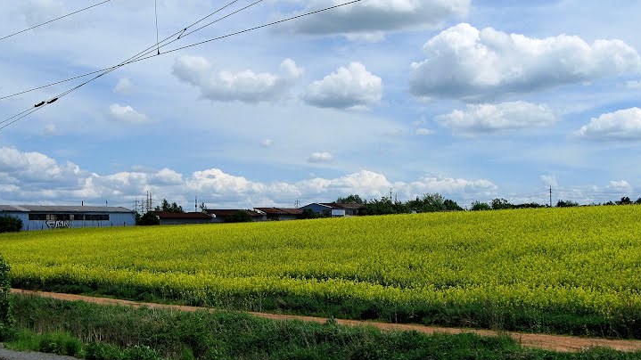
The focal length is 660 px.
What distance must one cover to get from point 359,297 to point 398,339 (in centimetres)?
815

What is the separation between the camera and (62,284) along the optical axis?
114 feet

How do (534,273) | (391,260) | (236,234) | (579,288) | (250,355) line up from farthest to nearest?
(236,234) → (391,260) → (534,273) → (579,288) → (250,355)

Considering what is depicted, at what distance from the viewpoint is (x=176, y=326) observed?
17562 mm

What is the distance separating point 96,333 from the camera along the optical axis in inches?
765

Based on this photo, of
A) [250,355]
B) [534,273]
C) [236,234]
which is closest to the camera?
[250,355]

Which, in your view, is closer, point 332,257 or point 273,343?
point 273,343

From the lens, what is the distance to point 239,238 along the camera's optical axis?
4482cm

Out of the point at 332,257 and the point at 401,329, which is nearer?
the point at 401,329

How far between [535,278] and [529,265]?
2.58m

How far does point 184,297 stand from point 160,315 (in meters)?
6.80

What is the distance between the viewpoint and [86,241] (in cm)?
5765

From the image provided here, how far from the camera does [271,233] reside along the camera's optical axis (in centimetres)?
4637

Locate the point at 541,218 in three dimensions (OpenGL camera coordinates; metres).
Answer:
(12.81, -2.25, -38.29)

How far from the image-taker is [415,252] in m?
30.9

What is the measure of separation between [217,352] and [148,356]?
177cm

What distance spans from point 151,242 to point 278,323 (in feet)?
109

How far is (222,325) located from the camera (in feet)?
60.6

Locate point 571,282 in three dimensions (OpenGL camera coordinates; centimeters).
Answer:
(834, -342, -2194)

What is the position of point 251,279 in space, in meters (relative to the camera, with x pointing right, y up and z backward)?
(-2.85, -4.14, -27.56)

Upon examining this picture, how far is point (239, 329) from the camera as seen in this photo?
18.0m

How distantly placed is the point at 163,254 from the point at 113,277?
833 cm

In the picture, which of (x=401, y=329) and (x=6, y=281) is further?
(x=6, y=281)
